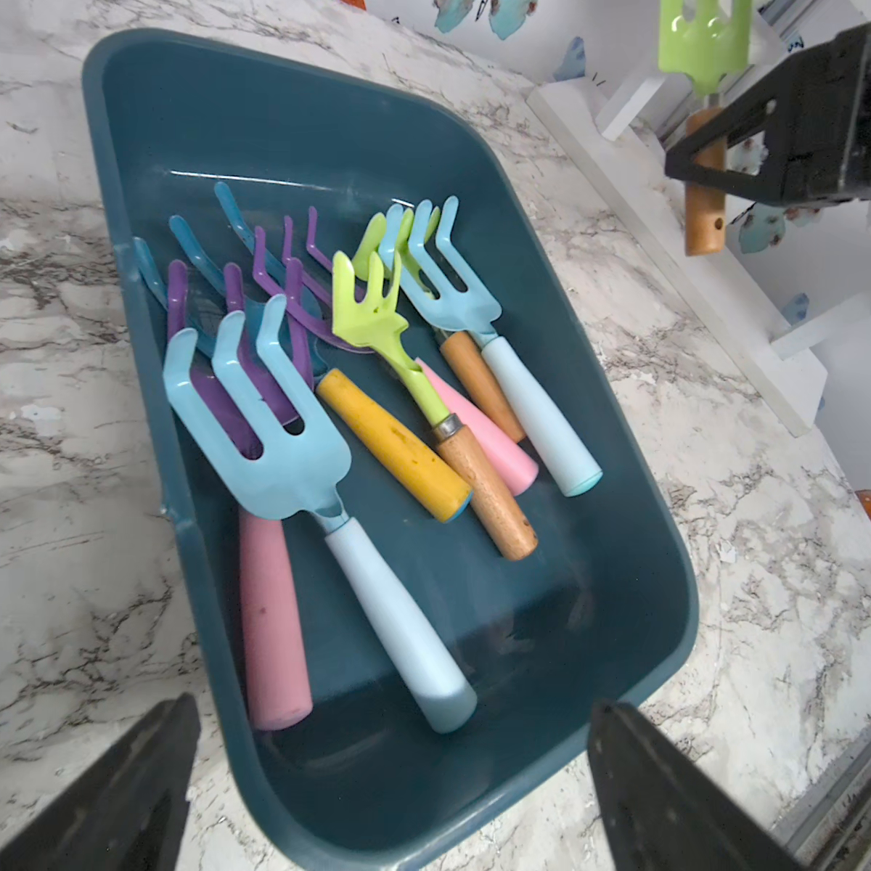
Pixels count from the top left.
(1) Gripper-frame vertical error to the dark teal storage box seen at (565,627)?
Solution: 5.2 in down
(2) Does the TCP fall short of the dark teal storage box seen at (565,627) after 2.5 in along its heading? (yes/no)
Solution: yes
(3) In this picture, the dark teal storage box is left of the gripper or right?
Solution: right
